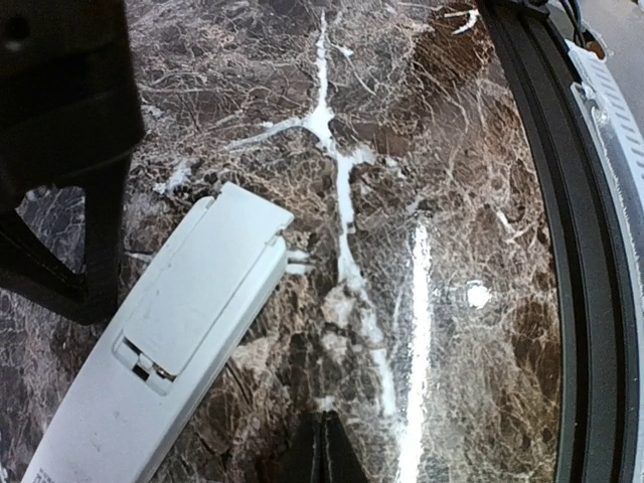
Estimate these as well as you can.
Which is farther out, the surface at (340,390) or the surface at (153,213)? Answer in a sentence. The surface at (153,213) sits farther back.
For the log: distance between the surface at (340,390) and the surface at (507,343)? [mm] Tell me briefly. About 67 mm, straight-line.
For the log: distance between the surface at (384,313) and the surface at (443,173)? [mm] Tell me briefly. approx 68 mm
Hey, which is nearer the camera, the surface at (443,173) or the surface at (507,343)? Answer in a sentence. That's the surface at (507,343).
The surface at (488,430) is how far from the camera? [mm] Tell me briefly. Maybe 103 mm.
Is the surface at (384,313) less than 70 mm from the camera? no
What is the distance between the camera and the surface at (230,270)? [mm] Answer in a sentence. I'd say 103 mm.
